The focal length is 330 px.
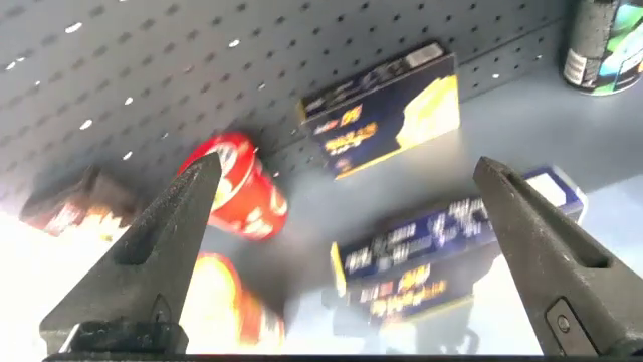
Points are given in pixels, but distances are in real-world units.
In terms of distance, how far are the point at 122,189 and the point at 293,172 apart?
0.688 feet

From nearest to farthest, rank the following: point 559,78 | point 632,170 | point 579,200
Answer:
point 579,200 → point 632,170 → point 559,78

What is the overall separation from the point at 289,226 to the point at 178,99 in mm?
188

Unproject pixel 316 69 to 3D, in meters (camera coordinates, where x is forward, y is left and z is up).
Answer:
(0.342, 0.005, 0.120)

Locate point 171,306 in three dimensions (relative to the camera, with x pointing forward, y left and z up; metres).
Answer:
(0.082, 0.038, -0.031)

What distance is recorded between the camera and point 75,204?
34.4 cm

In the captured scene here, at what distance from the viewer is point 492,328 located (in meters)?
0.267

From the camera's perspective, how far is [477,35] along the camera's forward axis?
1.144ft

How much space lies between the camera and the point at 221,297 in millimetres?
249

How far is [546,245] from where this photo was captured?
8.0cm

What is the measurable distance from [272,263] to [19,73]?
29.7 centimetres

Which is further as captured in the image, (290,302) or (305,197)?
(305,197)

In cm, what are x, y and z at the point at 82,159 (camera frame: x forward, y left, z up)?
(35.7, 26.3, 2.8)

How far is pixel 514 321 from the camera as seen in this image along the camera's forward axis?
26.4 centimetres

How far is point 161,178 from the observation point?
1.310ft

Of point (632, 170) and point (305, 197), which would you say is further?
point (305, 197)

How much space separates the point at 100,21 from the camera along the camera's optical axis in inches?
10.37

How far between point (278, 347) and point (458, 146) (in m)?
0.290

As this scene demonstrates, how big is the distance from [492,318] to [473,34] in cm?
28.4

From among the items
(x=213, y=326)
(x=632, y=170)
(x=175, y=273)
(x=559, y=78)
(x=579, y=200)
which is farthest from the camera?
(x=559, y=78)

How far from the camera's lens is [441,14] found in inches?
12.74

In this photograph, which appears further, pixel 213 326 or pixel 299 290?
pixel 299 290

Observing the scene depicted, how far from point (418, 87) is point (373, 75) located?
4.8 cm
